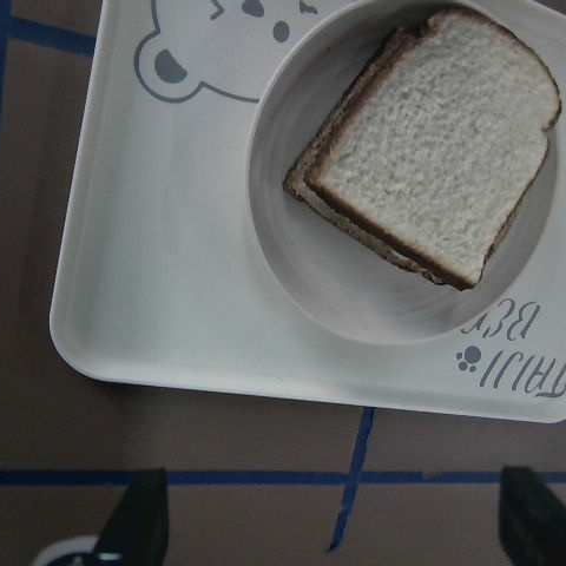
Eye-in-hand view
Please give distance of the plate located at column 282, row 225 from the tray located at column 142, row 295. 3.5 inches.
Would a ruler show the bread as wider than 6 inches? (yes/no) No.
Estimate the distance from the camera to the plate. 12.2 inches.
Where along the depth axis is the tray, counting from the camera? 12.1 inches.
